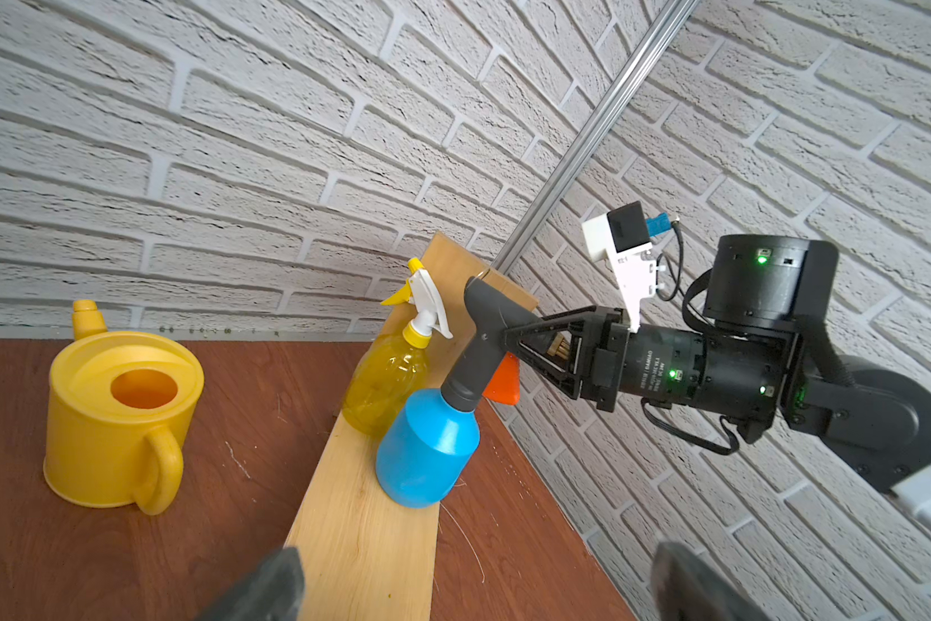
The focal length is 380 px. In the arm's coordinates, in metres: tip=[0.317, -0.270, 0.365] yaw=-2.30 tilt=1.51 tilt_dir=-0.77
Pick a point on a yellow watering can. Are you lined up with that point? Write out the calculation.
Yellow watering can: pixel (125, 380)
Where the gripper would land, going straight down: below the image
Gap right in the image ≈ -0.198 m
Gap up in the image ≈ 0.199 m
Image right, in the arm's axes = (cos(yaw), sin(yaw)) = (cos(-2.30), sin(-2.30)) = (-0.666, -0.746)
Image up, in the arm's axes = (-sin(yaw), cos(yaw)) = (0.746, -0.666)
Move = gap right · image right + gap up · image up = -0.198 · (-0.666, -0.746) + 0.199 · (0.746, -0.666) = (0.280, 0.015) m
New position = tip + move = (0.317, -0.270) + (0.280, 0.015) = (0.597, -0.255) m
Distance to move = √(0.280² + 0.015²) = 0.280 m
Lined up (within 0.02 m)? 0.280 ≥ 0.02, so no
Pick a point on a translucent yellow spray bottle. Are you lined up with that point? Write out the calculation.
Translucent yellow spray bottle: pixel (393, 368)
Where the gripper would land, going straight down: below the image
Gap right in the image ≈ -0.001 m
Gap up in the image ≈ 0.306 m
Image right, in the arm's axes = (cos(yaw), sin(yaw)) = (cos(-2.30), sin(-2.30)) = (-0.666, -0.746)
Image up, in the arm's axes = (-sin(yaw), cos(yaw)) = (0.746, -0.666)
Move = gap right · image right + gap up · image up = -0.001 · (-0.666, -0.746) + 0.306 · (0.746, -0.666) = (0.229, -0.203) m
New position = tip + move = (0.317, -0.270) + (0.229, -0.203) = (0.546, -0.473) m
Distance to move = √(0.229² + (-0.203)²) = 0.306 m
Lined up (within 0.02 m)? 0.306 ≥ 0.02, so no
